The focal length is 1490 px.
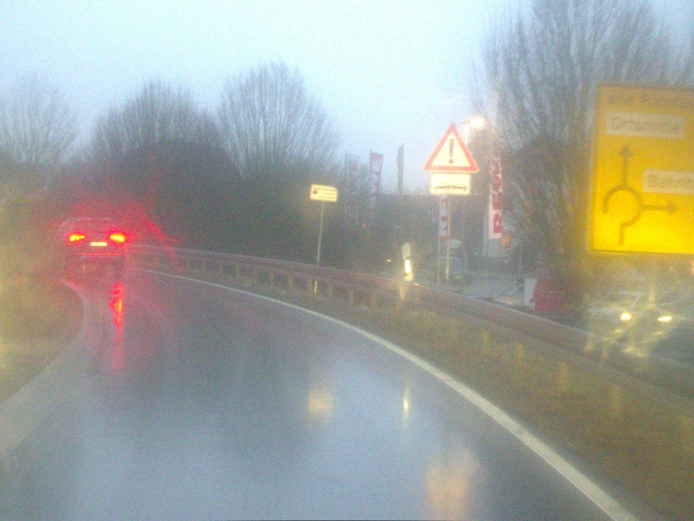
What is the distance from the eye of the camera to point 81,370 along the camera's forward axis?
567 inches

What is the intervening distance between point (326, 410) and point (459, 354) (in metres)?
14.8

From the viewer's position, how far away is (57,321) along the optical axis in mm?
17962

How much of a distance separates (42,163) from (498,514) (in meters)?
8.79

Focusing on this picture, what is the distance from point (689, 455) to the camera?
10647 millimetres

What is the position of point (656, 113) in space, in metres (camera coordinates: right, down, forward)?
(3.14, -1.48, 15.07)

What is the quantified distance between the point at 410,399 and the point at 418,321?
233 cm

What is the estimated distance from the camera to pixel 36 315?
706 inches

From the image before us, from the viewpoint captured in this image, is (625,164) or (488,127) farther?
(488,127)

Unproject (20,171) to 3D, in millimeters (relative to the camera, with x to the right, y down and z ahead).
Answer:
(-4990, -1343, 22632)

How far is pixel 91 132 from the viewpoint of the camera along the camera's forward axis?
2310 centimetres

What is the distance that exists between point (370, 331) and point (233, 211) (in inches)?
1079

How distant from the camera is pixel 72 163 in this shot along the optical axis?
75.3ft

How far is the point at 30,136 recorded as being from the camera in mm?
23033

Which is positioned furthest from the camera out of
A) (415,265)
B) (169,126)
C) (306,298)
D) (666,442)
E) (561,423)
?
(169,126)

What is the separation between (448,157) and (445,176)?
28cm

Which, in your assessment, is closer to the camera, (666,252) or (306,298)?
(666,252)

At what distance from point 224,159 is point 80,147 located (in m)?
25.6

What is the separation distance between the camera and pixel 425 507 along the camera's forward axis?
22270mm

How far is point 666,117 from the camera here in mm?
15093

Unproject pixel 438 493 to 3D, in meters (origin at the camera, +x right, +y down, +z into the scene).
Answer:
(1.38, 3.47, 22.34)

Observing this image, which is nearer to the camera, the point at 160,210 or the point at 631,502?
the point at 631,502

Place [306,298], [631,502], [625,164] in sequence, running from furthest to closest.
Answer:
[306,298] > [625,164] > [631,502]
